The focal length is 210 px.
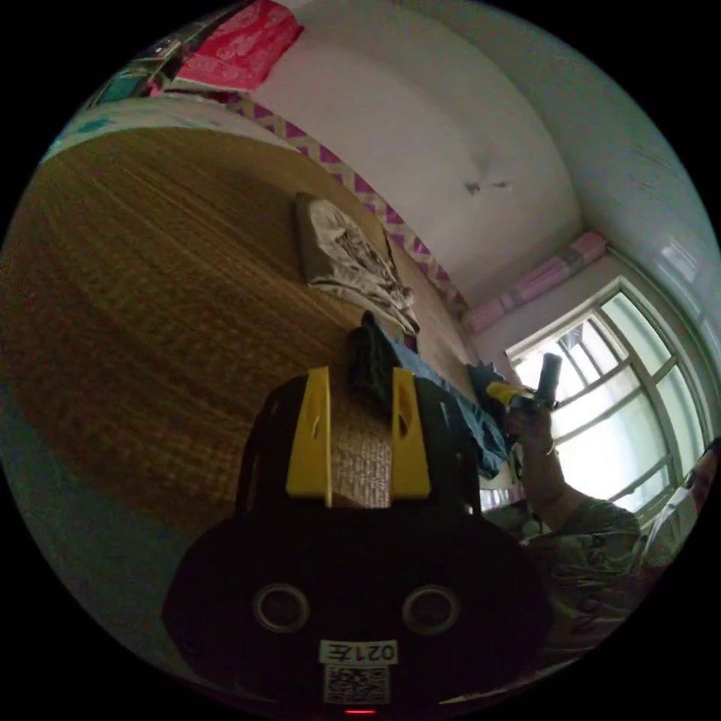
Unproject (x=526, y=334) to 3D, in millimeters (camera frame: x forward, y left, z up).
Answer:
(1893, -1740, 354)

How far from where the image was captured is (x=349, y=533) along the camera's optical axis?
0.04 metres

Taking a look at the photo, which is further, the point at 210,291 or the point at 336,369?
the point at 336,369

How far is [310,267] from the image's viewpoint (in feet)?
1.18

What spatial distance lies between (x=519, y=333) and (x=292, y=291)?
2.45 m

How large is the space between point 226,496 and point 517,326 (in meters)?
2.65

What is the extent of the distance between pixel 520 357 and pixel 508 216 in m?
1.56

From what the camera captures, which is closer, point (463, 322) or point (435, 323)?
point (435, 323)

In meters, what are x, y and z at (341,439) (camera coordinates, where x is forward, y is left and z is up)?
(0.265, 0.032, -0.094)

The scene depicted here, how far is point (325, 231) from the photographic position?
471mm

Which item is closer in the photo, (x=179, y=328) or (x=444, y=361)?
(x=179, y=328)

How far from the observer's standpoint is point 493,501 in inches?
25.81

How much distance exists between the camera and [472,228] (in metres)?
1.78

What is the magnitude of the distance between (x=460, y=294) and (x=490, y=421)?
1.90m

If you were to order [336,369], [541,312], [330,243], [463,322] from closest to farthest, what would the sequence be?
[336,369], [330,243], [541,312], [463,322]

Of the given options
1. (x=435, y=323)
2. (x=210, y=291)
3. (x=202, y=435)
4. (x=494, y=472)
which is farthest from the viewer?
(x=435, y=323)

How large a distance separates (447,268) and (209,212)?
2424mm

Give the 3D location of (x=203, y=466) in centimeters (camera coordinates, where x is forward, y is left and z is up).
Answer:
(13.4, 13.5, -8.2)

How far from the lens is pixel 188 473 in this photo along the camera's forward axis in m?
0.12

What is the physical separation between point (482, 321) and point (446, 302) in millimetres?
486

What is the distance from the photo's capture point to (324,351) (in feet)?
1.06

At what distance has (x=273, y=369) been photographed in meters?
0.24

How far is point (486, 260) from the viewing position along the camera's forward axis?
2028mm
